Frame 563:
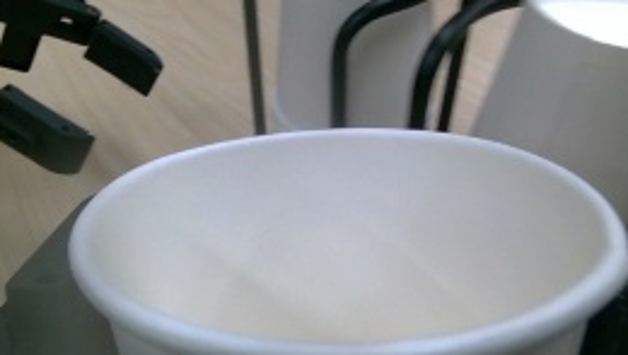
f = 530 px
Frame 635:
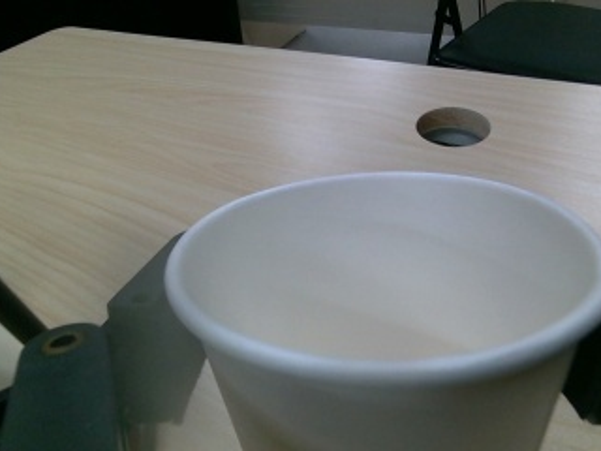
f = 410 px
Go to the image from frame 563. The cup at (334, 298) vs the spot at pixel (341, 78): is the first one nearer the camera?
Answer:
yes
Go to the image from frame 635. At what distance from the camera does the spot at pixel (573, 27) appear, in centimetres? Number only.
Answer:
88.0
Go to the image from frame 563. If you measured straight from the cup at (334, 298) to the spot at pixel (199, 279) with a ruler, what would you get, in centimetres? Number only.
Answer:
2.4
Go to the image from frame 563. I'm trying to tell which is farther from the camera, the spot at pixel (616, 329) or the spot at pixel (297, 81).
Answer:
spot at pixel (297, 81)
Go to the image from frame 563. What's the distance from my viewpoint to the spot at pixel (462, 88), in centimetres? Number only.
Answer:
36.5
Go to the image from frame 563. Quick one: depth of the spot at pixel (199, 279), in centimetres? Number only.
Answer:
8.7
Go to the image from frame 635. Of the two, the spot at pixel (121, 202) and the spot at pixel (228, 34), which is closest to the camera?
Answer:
spot at pixel (121, 202)
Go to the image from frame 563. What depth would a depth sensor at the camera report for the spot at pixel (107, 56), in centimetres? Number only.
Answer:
26.4
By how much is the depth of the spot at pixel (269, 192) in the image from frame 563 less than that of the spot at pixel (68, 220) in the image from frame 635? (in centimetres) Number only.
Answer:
17.2
